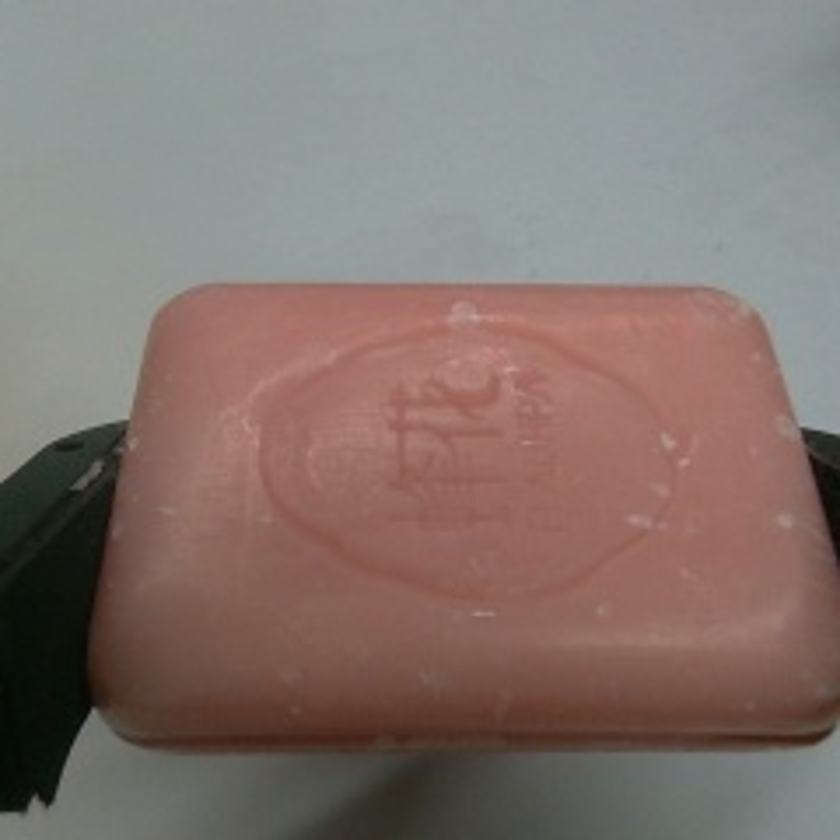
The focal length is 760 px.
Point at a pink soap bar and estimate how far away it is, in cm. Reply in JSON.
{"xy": [470, 540], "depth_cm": 7.4}
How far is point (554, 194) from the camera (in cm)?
21.1
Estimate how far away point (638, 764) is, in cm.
13.2
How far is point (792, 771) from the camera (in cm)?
13.2
